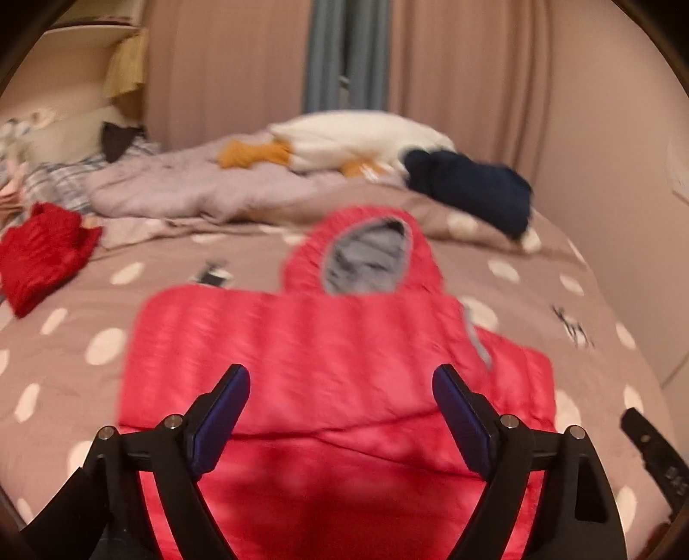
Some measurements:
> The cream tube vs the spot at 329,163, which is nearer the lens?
no cream tube visible
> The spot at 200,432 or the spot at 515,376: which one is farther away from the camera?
spot at 515,376
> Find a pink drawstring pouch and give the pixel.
not visible
